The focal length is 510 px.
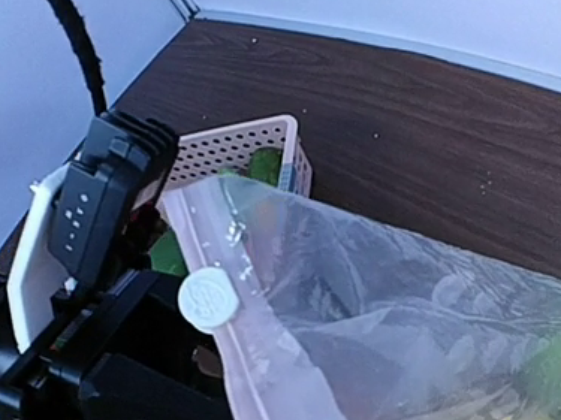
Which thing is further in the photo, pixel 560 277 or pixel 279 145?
pixel 279 145

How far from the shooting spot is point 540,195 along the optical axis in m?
0.439

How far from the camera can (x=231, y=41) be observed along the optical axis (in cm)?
78.9

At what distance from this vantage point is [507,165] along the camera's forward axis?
0.470 meters

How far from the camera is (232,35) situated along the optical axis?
0.799 m

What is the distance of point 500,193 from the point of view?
457 mm

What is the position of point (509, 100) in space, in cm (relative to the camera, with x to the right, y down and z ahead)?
(25.0, -12.1, 50.9)

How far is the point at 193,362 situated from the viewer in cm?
21.0

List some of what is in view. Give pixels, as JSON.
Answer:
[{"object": "zipper strip", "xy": [259, 395]}]

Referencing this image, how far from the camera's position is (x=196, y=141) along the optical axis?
0.560m

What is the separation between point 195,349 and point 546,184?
1.252 feet

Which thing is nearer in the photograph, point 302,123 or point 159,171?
point 159,171

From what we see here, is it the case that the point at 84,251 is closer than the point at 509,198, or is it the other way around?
the point at 84,251

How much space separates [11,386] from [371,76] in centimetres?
55.8

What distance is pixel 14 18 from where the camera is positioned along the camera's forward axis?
717 mm

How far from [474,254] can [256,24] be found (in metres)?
0.536

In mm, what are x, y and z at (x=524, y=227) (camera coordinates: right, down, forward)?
(223, 15, 429)

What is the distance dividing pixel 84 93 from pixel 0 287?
753 millimetres
